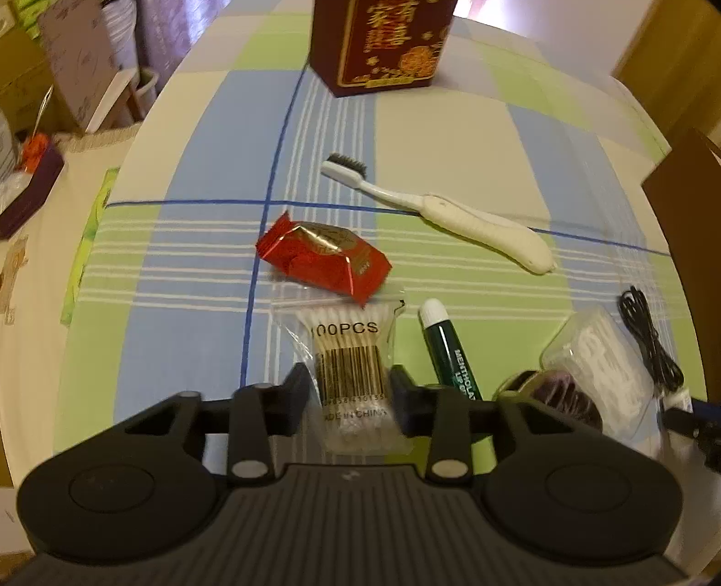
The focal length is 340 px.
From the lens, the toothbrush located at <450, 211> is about 8.6 in away.
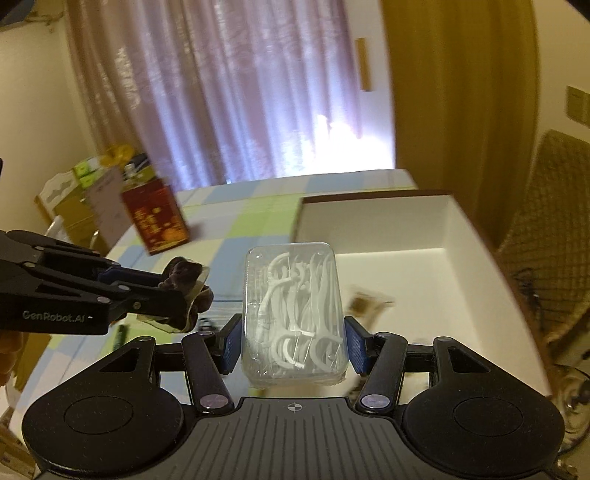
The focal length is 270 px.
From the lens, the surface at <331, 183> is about 27.8 in away.
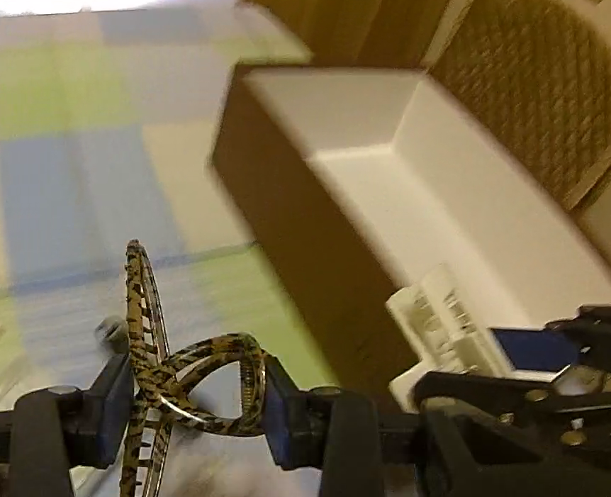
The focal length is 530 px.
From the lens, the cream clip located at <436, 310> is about 8.4 in away.
